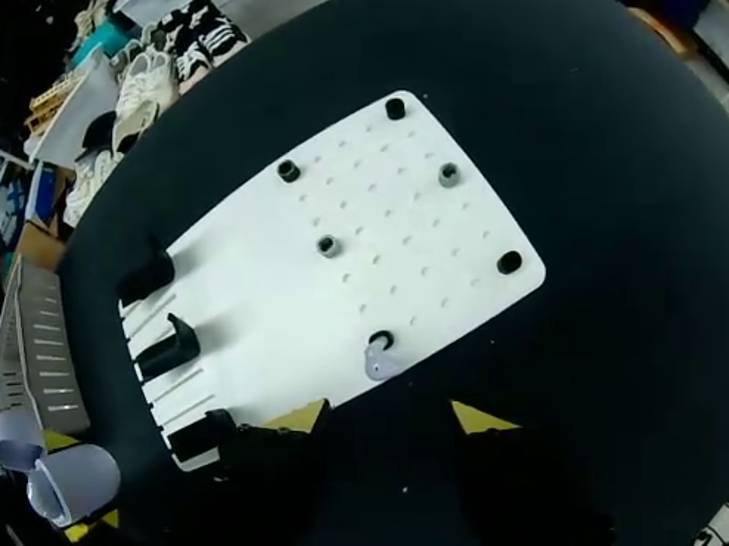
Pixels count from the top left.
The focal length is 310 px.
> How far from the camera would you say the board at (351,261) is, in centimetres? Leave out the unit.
17.8
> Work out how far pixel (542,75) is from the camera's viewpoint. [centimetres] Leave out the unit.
18.2
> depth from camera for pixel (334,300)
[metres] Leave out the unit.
0.177
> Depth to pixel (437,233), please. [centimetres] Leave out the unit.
17.1
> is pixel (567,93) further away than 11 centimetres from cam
Yes
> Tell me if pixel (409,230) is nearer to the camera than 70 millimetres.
No
